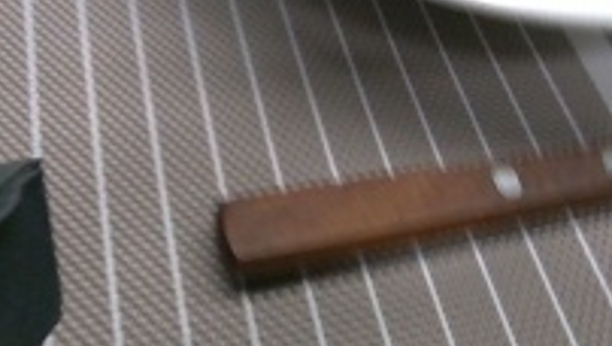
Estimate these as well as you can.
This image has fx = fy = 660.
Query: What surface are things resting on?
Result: a woven grey-brown surface with white stripes
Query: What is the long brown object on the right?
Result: handle
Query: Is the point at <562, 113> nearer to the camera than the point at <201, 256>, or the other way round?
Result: The point at <201, 256>
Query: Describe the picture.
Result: A brown wooden handle with metal rivets lies on a striped woven surface, with a dark object at the left edge and part of a white rounded object at the top right.
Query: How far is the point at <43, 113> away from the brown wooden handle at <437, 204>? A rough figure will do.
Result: About 90 mm
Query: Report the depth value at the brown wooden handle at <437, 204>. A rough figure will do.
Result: About 142 mm
